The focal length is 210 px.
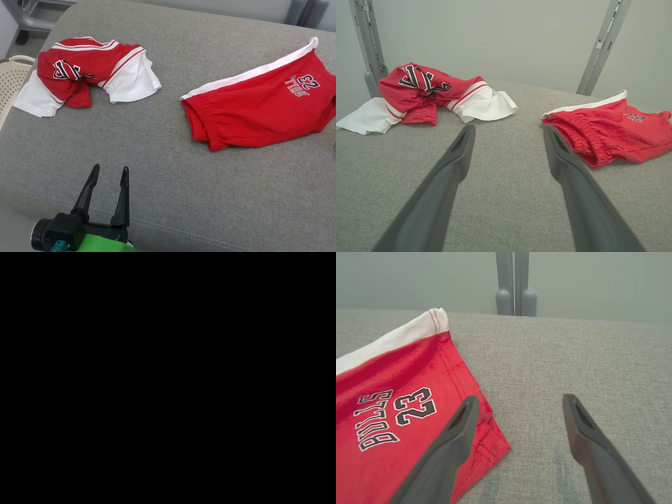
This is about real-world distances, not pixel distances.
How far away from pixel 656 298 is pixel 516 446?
1.838 feet

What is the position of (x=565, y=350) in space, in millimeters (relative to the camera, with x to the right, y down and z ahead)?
(71, -31, 240)

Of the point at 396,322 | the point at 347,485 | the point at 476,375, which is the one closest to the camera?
the point at 347,485

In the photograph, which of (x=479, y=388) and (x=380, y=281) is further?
(x=380, y=281)

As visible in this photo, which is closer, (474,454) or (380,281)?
(474,454)

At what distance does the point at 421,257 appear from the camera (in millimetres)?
511

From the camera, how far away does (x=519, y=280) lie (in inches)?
20.88

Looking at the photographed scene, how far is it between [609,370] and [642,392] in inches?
1.48

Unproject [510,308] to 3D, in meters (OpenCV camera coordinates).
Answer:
(0.017, -0.191, 0.585)

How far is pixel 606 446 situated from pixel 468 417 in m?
0.056

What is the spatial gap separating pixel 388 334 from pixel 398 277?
1.507 ft

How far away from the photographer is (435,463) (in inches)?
2.78

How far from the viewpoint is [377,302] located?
0.628 m

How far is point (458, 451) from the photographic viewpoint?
81mm

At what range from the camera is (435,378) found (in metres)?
0.206

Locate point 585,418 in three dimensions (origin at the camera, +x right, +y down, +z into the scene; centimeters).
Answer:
(3.5, 1.7, 8.9)

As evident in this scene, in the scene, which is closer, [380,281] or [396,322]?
[396,322]

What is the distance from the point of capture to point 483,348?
247mm

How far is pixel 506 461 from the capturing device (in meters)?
0.161

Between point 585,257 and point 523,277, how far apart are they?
0.147 metres

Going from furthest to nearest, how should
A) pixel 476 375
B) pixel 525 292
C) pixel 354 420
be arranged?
pixel 525 292
pixel 476 375
pixel 354 420

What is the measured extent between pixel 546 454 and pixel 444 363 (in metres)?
0.131

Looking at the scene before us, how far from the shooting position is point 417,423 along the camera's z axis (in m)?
0.175
